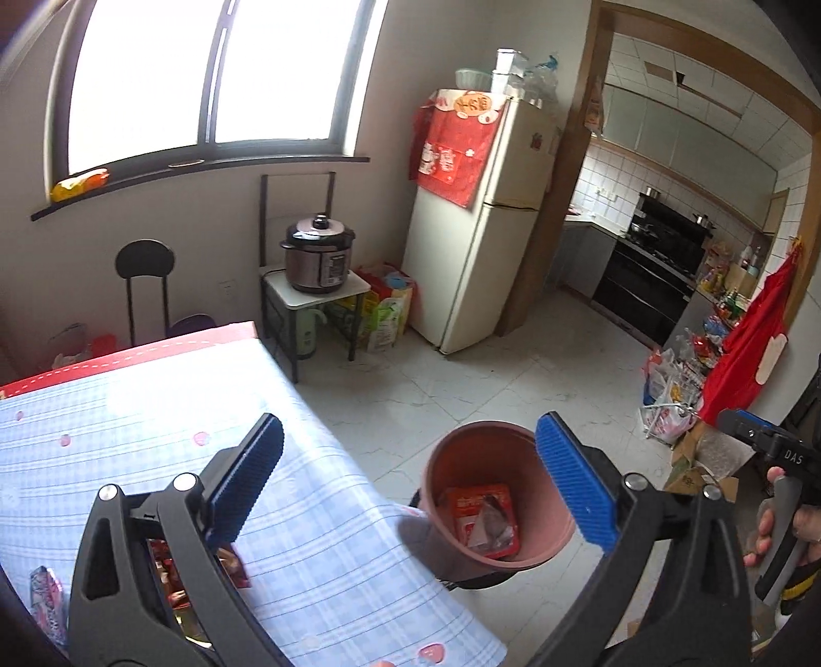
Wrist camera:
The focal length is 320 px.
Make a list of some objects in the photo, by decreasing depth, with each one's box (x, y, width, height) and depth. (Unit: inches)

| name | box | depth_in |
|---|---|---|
| black gas stove | [593, 195, 117, 150] | 90.9 |
| white refrigerator | [402, 100, 158, 254] | 57.3 |
| red refrigerator cover | [416, 90, 92, 118] | 48.0 |
| electric pressure cooker | [281, 214, 74, 79] | 43.0 |
| brown plastic bucket | [420, 421, 155, 161] | 20.0 |
| red snack wrapper | [443, 484, 77, 75] | 18.3 |

